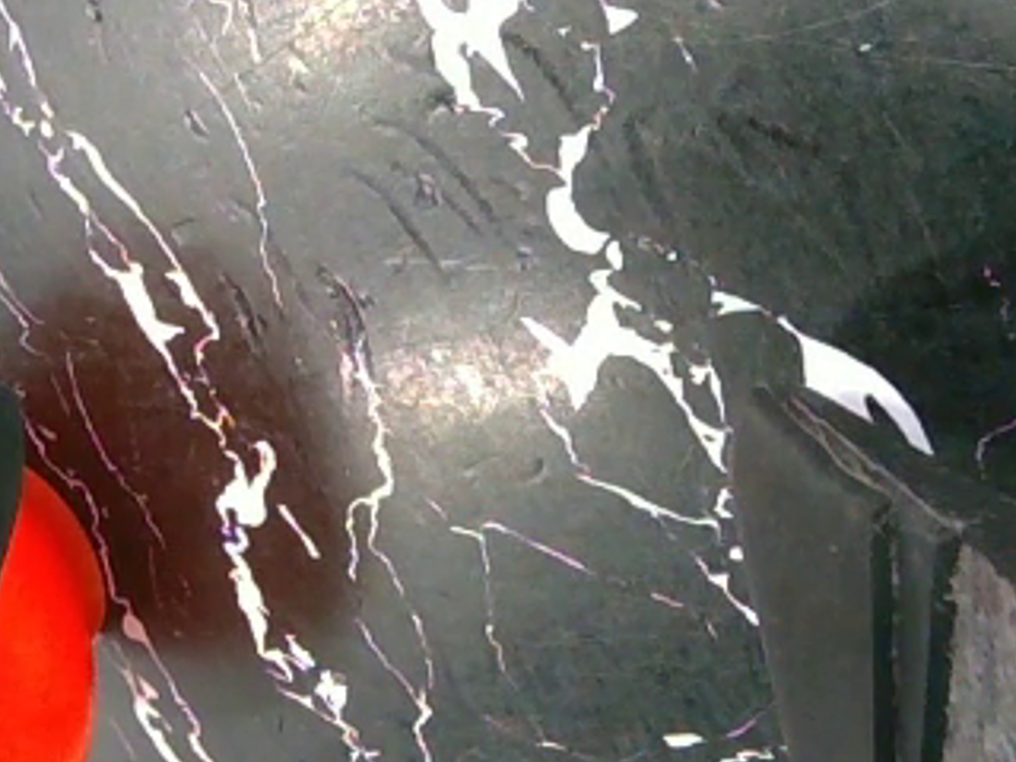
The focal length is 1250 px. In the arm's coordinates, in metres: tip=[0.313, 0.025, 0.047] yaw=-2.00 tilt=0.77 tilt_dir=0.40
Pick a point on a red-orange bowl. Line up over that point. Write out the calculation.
Red-orange bowl: pixel (30, 712)
Where the gripper would land: (524, 306)
Gap right in the picture ~ -0.071 m
Gap up in the picture ~ -0.081 m
Picture right, in the arm's axes = (cos(yaw), sin(yaw)) = (cos(-2.00), sin(-2.00)) = (-0.416, -0.909)
Picture up, in the arm's axes = (-sin(yaw), cos(yaw)) = (0.909, -0.416)
Move = gap right * picture right + gap up * picture up = -0.071 * (-0.416, -0.909) + (-0.081) * (0.909, -0.416) = (-0.044, 0.098) m
New position = tip + move = (0.313, 0.025) + (-0.044, 0.098) = (0.269, 0.123) m
Distance to move = sqrt((-0.044)**2 + 0.098**2) = 0.107 m
Lined up before the move (within 0.02 m)? 0.107 >= 0.02, so no
